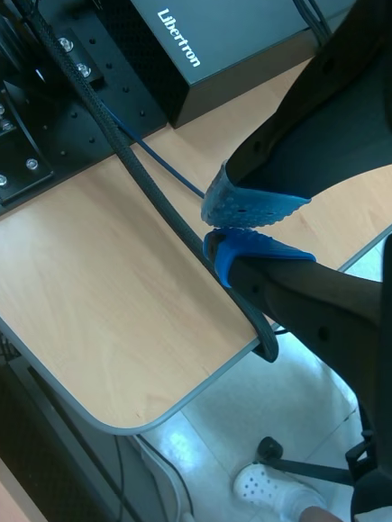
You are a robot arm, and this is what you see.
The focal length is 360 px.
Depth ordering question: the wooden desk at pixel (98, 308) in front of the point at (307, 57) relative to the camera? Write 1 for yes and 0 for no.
1

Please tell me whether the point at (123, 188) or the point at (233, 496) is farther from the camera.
the point at (233, 496)

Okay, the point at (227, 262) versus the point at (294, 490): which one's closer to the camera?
the point at (227, 262)

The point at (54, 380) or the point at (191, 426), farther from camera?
the point at (191, 426)

